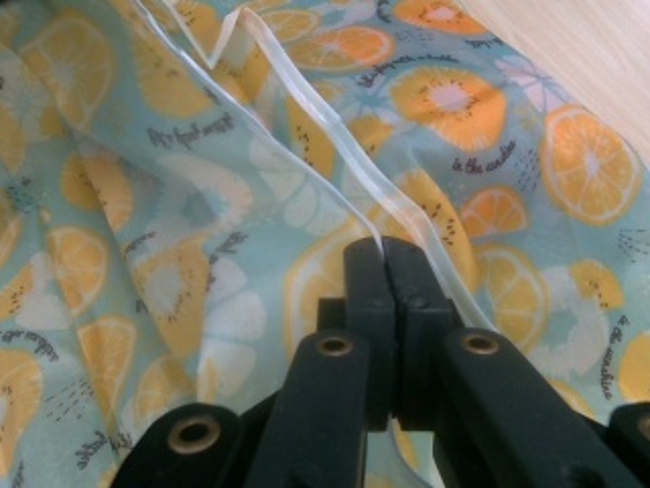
Is the spot at (364, 285) more than 0.12 m from where the picture was taken? Answer yes or no. No
Which is closer: the spot at (401, 253), the cloth at (356, 218)? The spot at (401, 253)
How far off is the spot at (575, 59) from the spot at (364, 285)? Round it. 0.28 m
Estimate the distance from the camera to the spot at (573, 84). Round it. 0.27 m
How far from the spot at (628, 43) is the cloth at (356, 218)? Round it. 0.29 m
In this picture, how far from the camera is the spot at (53, 234)? Round it. 0.20 m
i need the depth for the spot at (628, 43)
Round it. 0.29 m
